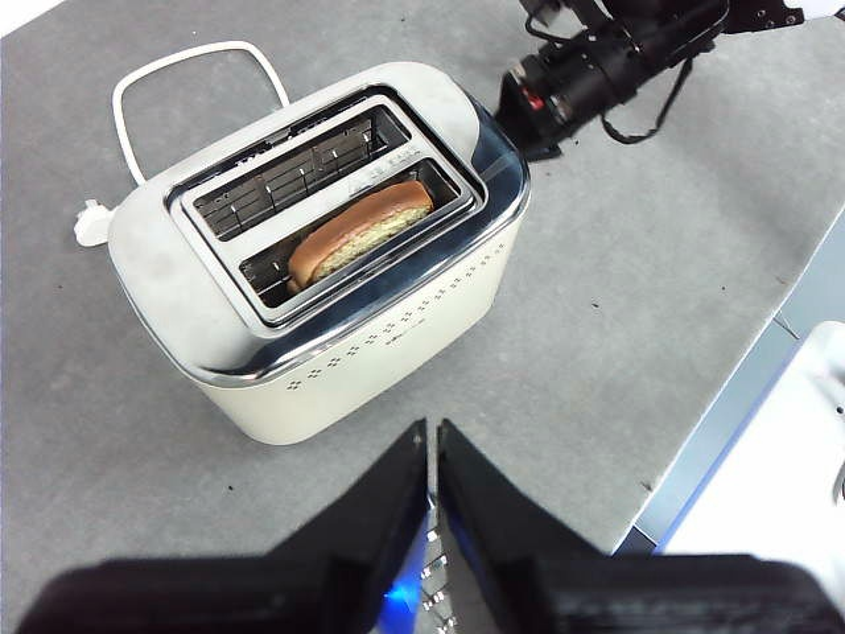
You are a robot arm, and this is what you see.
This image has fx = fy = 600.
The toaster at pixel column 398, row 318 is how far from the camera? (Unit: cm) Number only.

36.5

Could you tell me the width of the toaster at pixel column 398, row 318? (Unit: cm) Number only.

25.1

